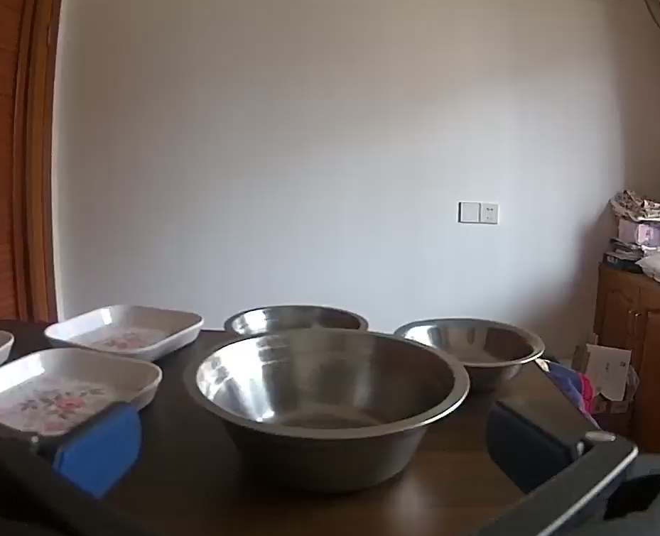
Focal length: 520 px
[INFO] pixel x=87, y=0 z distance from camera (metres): 2.26
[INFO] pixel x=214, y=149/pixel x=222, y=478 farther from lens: pixel x=214, y=149
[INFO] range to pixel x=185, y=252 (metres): 2.34
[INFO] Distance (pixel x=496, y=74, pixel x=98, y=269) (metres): 2.02
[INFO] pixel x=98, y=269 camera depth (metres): 2.41
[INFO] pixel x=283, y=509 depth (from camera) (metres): 0.27
